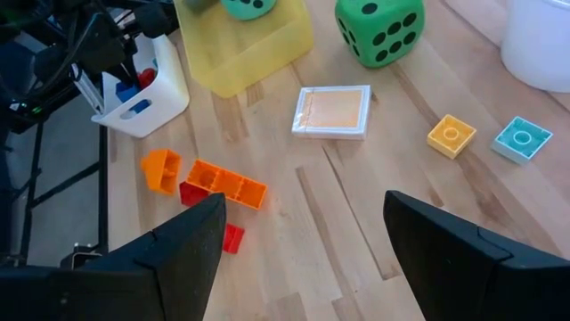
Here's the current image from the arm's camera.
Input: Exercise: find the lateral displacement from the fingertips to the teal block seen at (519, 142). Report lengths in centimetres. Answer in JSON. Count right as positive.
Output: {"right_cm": 21}
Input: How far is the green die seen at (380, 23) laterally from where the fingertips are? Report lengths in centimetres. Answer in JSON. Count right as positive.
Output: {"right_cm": 9}
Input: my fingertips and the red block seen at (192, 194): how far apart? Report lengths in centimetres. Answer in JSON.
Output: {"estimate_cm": 32}
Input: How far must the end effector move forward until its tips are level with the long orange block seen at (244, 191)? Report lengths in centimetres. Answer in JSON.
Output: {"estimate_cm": 23}
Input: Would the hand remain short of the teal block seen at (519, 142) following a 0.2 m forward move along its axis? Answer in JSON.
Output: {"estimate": false}
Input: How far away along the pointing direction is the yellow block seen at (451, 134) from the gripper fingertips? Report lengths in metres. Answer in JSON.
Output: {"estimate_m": 0.19}
